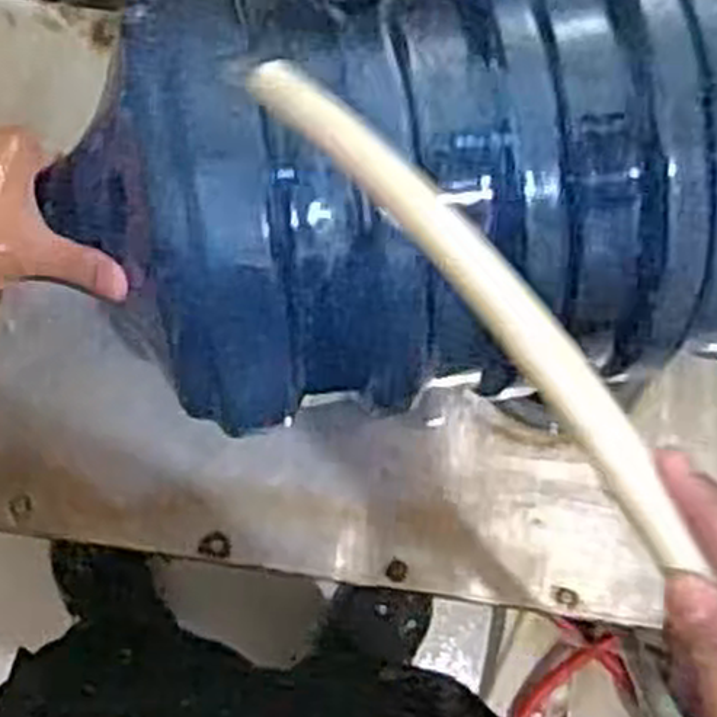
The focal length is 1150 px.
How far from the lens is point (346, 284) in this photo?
0.560 metres

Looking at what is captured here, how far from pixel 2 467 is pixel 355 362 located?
0.926 ft

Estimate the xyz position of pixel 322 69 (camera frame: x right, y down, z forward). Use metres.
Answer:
(-0.018, -0.136, 0.544)

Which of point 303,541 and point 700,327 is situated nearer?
point 700,327

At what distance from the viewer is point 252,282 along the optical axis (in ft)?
1.792

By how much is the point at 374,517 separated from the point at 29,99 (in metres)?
0.379

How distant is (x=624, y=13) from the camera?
1.833ft

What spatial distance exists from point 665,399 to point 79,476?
39.6cm

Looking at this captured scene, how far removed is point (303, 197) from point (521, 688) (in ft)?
3.428

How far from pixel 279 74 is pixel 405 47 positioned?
9.1 centimetres

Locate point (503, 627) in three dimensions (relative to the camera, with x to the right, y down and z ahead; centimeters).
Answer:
(17.7, 33.4, 145.6)

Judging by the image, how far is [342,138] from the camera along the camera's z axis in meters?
0.452

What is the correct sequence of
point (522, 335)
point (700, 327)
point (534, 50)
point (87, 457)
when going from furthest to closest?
point (87, 457), point (700, 327), point (534, 50), point (522, 335)

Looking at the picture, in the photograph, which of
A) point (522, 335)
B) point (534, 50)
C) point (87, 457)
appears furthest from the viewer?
point (87, 457)

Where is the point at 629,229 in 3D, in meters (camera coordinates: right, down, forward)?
(0.127, -0.061, 0.566)

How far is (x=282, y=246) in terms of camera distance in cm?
53.8

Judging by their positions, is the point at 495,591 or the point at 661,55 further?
the point at 495,591

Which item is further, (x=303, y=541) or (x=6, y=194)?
(x=303, y=541)

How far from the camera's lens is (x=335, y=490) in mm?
777

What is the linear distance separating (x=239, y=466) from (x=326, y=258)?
25.7 cm

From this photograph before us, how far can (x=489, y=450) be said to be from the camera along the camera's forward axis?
78.4cm

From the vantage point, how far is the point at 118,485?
74.8cm

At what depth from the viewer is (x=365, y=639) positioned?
1377mm
